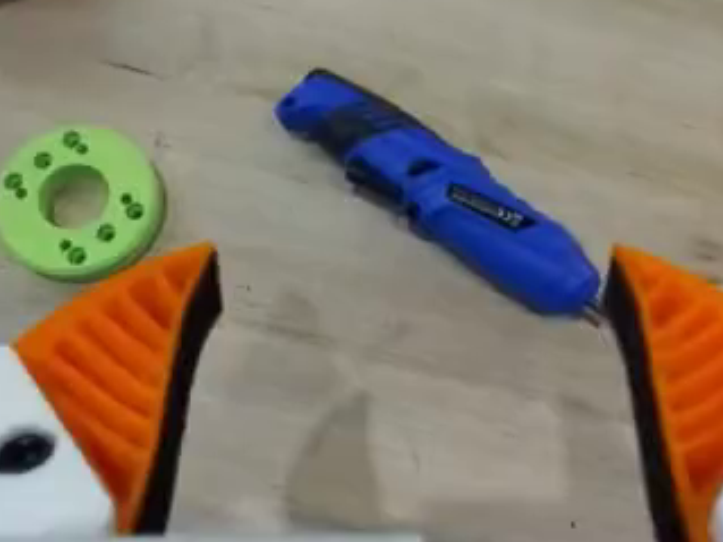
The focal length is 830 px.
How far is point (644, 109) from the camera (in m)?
0.527
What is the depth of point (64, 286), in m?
0.469
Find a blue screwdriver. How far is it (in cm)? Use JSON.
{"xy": [436, 193], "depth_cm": 45.5}
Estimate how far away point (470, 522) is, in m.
0.443
